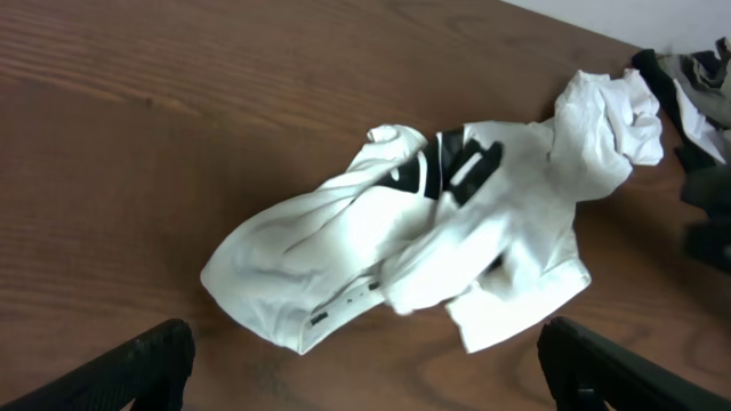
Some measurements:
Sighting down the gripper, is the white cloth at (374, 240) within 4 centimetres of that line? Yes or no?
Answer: No
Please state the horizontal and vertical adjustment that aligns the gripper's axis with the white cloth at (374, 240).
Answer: 0.2 inches right / 3.5 inches down
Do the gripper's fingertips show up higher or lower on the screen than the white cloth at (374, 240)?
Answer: Lower
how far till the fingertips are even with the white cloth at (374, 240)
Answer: 7.6 inches
